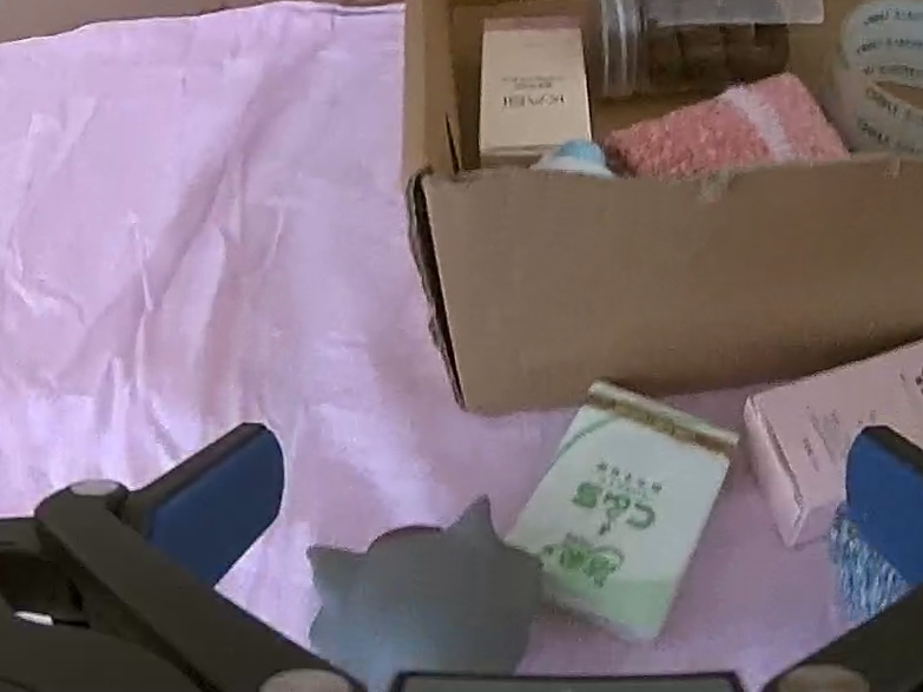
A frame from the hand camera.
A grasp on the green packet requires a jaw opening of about 4.4 centimetres.
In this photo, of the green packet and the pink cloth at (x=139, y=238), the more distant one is the pink cloth.
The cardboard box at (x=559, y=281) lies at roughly 20.9 centimetres from the camera.
